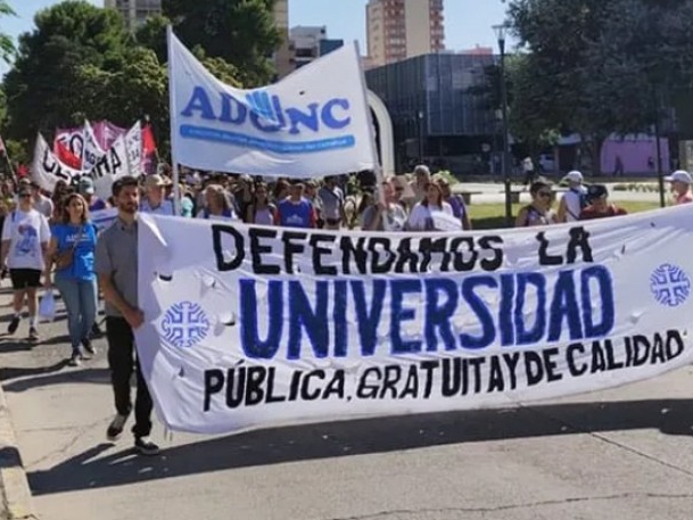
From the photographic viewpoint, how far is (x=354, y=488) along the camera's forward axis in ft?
21.3

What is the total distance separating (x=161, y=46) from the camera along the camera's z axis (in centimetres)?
6674

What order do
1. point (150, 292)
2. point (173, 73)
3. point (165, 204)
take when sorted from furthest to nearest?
1. point (165, 204)
2. point (173, 73)
3. point (150, 292)

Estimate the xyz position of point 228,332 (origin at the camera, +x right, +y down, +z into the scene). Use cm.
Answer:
(-78, 48, 754)

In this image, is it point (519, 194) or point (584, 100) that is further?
point (519, 194)

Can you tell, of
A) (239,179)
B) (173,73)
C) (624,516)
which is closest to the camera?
(624,516)

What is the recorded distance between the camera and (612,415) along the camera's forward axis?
8.20m

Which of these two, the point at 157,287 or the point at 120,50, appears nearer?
the point at 157,287

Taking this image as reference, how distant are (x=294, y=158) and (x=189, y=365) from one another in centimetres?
273

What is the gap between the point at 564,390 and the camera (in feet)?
26.7

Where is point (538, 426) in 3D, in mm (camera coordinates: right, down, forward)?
(1348, 1165, 7937)

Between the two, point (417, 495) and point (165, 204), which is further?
point (165, 204)

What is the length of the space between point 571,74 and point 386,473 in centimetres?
2353

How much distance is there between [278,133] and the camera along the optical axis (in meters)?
9.42

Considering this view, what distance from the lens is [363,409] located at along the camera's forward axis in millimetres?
7695

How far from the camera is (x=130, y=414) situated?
836 centimetres

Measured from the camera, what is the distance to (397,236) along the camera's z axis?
805 centimetres

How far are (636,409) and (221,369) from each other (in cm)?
315

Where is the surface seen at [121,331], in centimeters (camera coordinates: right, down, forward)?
(-150, 48, 762)

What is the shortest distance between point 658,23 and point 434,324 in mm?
19695

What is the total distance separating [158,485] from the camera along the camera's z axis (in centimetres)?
674

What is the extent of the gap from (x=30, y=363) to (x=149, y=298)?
4582mm

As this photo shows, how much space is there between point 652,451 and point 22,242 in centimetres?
781
